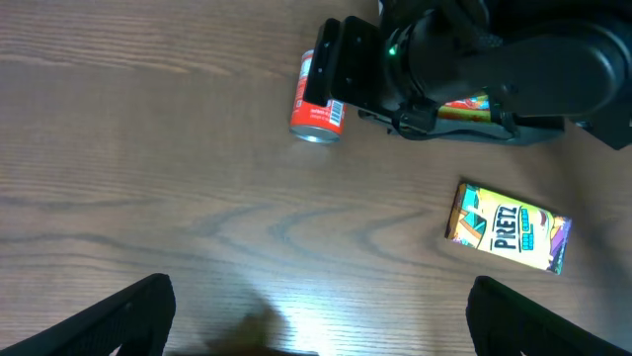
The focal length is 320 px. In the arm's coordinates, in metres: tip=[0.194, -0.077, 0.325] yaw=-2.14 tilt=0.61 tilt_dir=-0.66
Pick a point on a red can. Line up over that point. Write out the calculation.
Red can: at (317, 122)
Going straight down, the gripper lands at: (300, 241)
Offset right in the image ≈ 0.016 m
Offset up in the image ≈ 0.142 m
Image right, in the arm's axes = (cos(yaw), sin(yaw)) = (cos(-2.14), sin(-2.14)) = (-0.539, -0.842)
Image up, in the arm's axes = (-sin(yaw), cos(yaw)) = (0.842, -0.539)
Move = offset right · image right + offset up · image up = 0.016 · (-0.539, -0.842) + 0.142 · (0.842, -0.539) = (0.111, -0.090) m
New position = tip + move = (0.194, -0.077) + (0.111, -0.090) = (0.305, -0.167) m
Distance to move = √(0.111² + (-0.090)²) = 0.143 m
Lined up before moving (within 0.02 m)? 0.143 ≥ 0.02, so no
